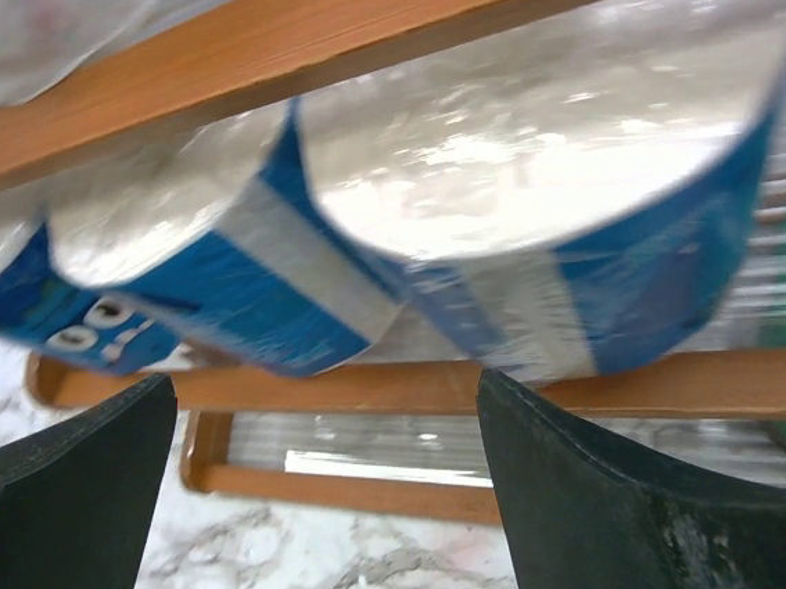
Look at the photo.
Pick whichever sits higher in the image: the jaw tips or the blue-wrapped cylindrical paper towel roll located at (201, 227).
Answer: The blue-wrapped cylindrical paper towel roll located at (201, 227) is higher in the image.
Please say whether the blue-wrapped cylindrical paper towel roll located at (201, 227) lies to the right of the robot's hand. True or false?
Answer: false
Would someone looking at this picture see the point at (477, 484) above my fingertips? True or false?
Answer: False.
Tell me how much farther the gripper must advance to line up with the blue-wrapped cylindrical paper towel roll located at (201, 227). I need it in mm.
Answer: Looks like 32mm.
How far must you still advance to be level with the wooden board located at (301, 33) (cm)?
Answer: 2.2cm forward.
